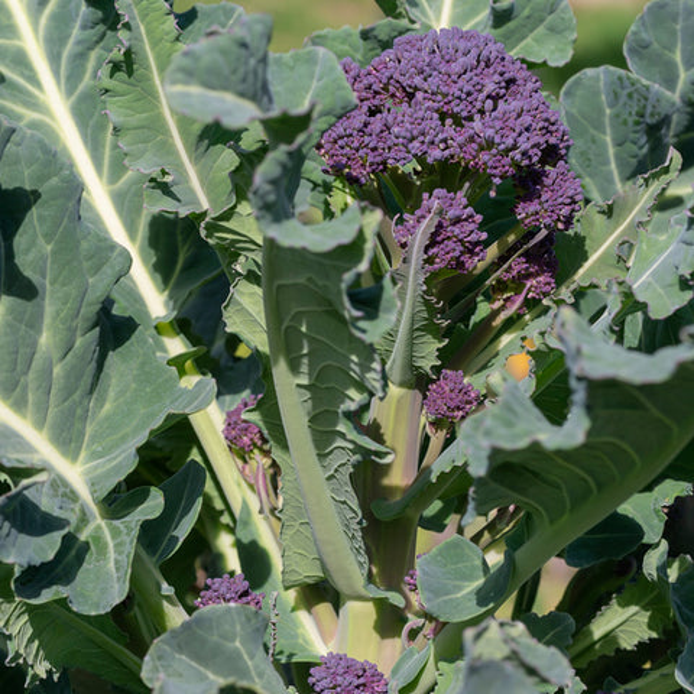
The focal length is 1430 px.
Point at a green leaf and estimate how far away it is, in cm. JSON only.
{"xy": [323, 399], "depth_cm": 54.2}
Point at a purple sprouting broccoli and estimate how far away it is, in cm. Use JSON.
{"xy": [457, 149], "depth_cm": 58.4}
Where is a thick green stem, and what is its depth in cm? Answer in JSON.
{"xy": [370, 632], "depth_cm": 61.5}
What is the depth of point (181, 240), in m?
0.708
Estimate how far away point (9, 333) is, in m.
0.568
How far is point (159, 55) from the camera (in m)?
0.634
